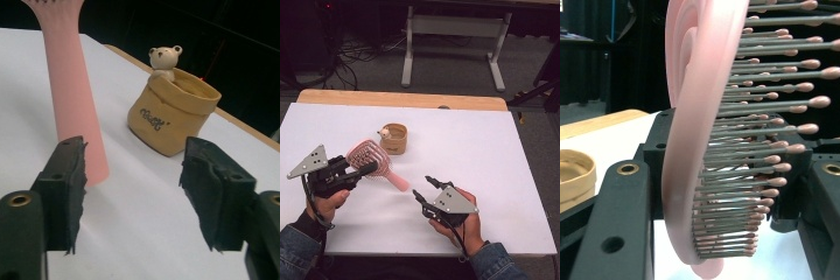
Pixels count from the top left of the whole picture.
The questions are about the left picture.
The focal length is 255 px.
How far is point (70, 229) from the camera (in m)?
0.074
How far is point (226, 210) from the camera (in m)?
0.072
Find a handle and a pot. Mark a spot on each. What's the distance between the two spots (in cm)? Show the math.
Handle: at (71, 88), depth ≈ 18.2 cm
Pot: at (169, 110), depth ≈ 25.8 cm
Difference in the image plane ≈ 8.8 cm
Depth difference = 25.8 − 18.2 = 7.6 cm
Straight-line distance = √(difference in the image plane² + depth difference²) = √(8.8² + 7.6²) = 11.6 cm
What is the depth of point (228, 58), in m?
1.672
